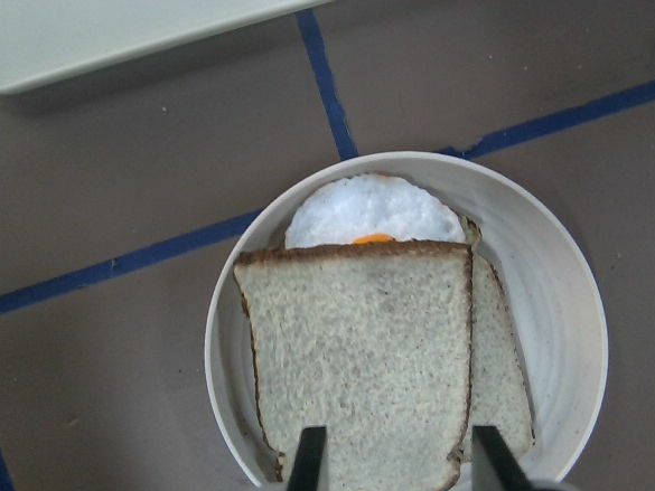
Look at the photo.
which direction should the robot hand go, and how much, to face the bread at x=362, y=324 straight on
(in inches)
Left 0.4 inches and up 0.9 inches
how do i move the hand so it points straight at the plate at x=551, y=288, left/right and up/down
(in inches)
Right 3.4 inches and up 1.4 inches
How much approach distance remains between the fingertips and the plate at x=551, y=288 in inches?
4.6 inches
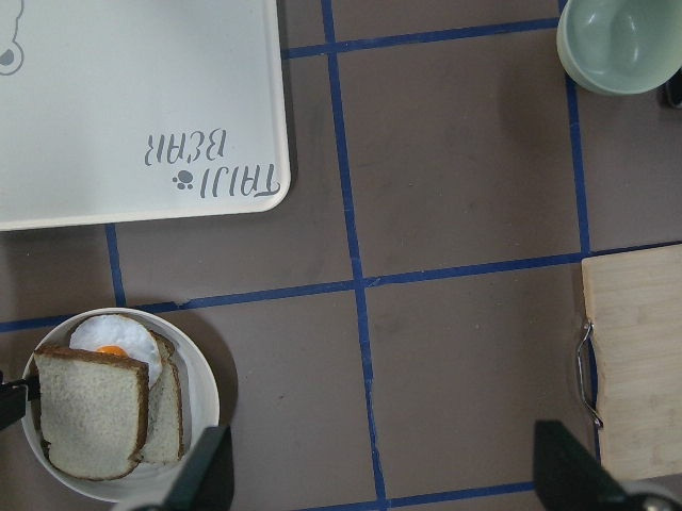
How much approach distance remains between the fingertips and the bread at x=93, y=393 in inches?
12.0 inches
